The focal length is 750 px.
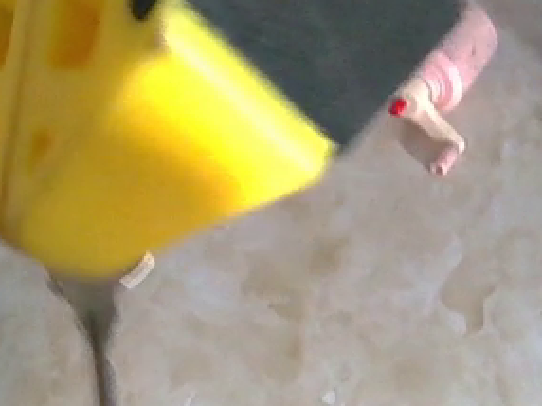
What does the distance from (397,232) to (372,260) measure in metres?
0.025

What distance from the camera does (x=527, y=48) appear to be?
536 millimetres

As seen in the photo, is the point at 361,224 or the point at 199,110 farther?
the point at 361,224

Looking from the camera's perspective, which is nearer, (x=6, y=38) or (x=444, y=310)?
(x=6, y=38)

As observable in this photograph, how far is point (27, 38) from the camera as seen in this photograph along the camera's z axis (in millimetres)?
90

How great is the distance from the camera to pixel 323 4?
88 millimetres

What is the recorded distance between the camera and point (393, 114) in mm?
462

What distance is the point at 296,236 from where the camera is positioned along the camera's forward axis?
0.434 m

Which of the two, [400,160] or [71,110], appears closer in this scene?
[71,110]

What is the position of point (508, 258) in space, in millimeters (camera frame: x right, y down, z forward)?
(133, 31, 426)

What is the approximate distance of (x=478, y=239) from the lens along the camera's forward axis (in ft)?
1.424

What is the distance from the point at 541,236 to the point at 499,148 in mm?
68

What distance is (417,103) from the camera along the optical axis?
45.6 cm

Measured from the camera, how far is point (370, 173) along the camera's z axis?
46.3 cm

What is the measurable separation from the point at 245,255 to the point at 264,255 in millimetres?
11

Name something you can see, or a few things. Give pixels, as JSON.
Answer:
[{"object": "thin grey key", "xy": [103, 369]}]

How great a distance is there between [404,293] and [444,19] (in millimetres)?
317

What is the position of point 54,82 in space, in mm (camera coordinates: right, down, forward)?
(-25, -14, 85)
